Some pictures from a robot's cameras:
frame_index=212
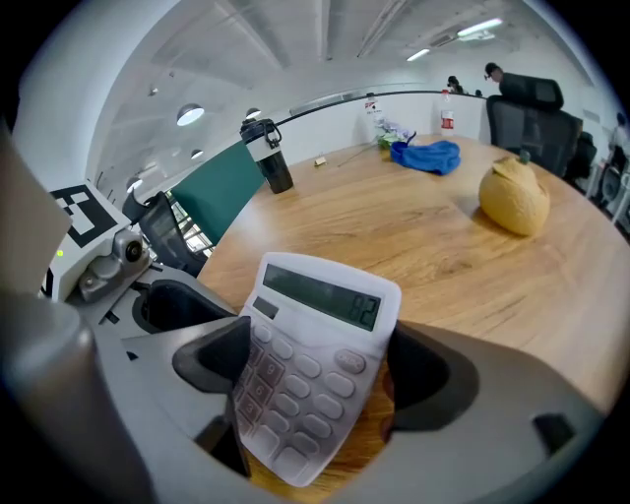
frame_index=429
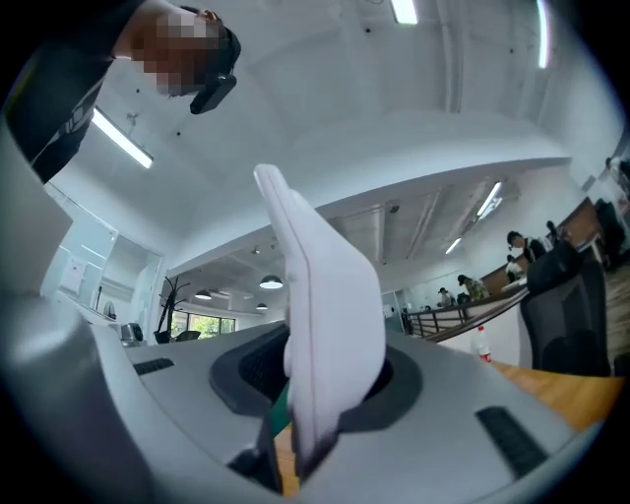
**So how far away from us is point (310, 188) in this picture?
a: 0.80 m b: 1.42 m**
b

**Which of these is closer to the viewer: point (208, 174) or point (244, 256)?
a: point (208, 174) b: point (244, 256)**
a

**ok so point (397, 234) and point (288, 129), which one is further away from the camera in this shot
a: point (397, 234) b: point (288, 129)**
a

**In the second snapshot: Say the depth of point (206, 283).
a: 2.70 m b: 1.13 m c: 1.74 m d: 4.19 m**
d

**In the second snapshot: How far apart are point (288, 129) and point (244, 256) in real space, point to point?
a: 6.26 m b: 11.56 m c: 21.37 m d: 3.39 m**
d

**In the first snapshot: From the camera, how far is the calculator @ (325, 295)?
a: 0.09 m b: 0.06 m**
a

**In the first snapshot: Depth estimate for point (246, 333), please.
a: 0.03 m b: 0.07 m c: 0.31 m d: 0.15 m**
b

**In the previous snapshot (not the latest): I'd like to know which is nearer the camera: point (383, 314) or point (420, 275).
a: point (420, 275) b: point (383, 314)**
b

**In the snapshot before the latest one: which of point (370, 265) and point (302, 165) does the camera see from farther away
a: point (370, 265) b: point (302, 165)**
b

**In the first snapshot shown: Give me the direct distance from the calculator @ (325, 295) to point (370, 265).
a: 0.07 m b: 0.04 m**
a

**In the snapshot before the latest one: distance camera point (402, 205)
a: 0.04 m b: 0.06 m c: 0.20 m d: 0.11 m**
c

